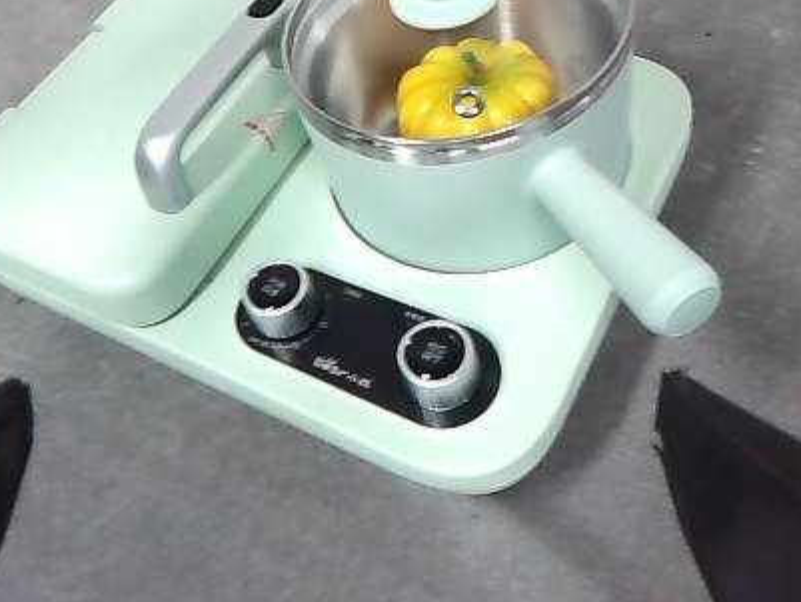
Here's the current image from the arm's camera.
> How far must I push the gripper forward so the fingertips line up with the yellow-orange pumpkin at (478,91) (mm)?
250 mm
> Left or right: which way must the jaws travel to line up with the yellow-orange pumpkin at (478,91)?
Right
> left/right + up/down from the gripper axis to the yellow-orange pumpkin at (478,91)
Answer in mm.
Right by 54 mm / down by 23 mm
